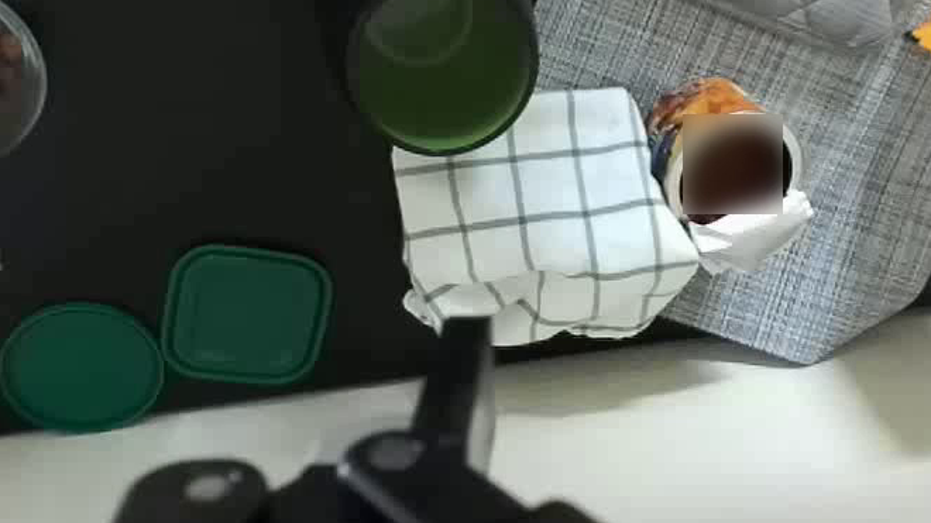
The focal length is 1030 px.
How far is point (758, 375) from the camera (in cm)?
70.0
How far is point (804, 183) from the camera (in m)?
0.676
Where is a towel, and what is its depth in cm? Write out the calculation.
Position in the image: (546, 241)
Edge pixels: (404, 230), (665, 207)
Size in pixels = √((665 - 404)² + (230 - 207)²) = 262 px
Actual size ≈ 14.9 cm
Depth = focal length · actual size / size in pixels = 1030 · 14.9 / 262 = 58.6 cm
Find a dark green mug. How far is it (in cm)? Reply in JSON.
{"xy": [433, 13], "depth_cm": 46.3}
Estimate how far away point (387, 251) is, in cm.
62.6
